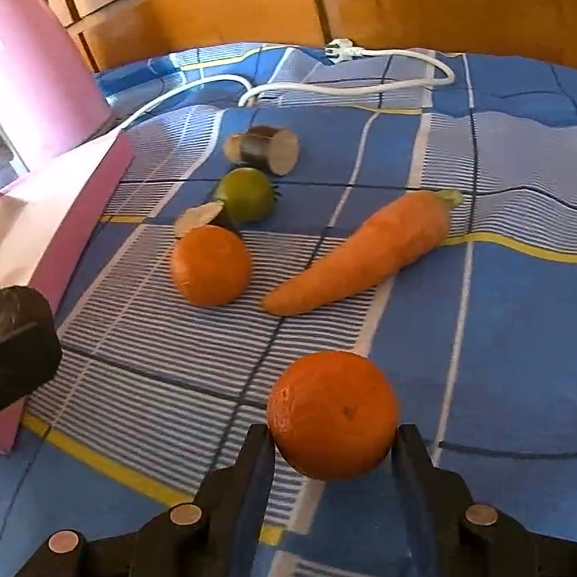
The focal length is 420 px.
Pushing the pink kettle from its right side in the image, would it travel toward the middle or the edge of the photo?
the edge
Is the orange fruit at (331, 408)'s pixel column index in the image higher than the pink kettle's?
yes
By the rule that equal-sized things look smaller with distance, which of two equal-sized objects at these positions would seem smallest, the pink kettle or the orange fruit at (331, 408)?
the pink kettle
